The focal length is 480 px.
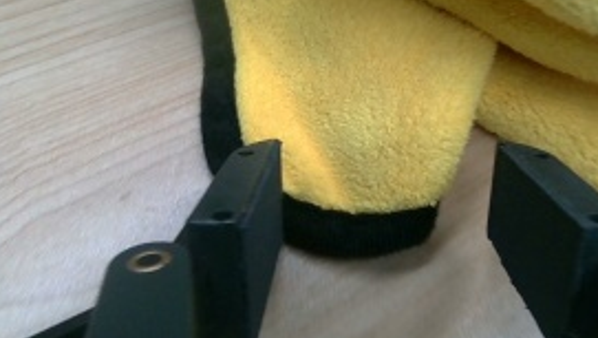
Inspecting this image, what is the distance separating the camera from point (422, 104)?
11.8 cm

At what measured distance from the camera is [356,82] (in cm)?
10.8

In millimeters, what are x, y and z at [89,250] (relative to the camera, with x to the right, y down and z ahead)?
(-47, 18, 113)

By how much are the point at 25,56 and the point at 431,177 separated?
4.51 inches

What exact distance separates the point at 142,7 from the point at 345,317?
0.108 metres

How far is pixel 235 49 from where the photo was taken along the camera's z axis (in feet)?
0.384

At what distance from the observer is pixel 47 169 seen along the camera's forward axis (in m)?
0.122

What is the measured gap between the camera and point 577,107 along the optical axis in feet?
0.401

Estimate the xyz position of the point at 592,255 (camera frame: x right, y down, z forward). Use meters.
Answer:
(0.042, 0.012, 0.064)

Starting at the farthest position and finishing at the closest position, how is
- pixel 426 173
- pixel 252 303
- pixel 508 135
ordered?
pixel 508 135, pixel 426 173, pixel 252 303

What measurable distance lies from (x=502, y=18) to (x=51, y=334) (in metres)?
0.118

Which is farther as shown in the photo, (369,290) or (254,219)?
(369,290)

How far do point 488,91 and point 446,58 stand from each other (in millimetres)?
17

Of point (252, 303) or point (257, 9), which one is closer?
point (252, 303)

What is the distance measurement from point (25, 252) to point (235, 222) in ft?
0.224

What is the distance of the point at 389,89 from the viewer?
109 mm

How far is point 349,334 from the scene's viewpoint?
10.9 cm

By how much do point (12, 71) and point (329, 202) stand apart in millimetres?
97

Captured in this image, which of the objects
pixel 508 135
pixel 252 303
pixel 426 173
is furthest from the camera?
pixel 508 135

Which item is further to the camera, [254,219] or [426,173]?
[426,173]

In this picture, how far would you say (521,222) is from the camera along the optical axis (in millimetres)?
82

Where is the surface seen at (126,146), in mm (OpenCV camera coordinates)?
(-43, -6, 126)

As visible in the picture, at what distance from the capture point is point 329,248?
4.46 inches
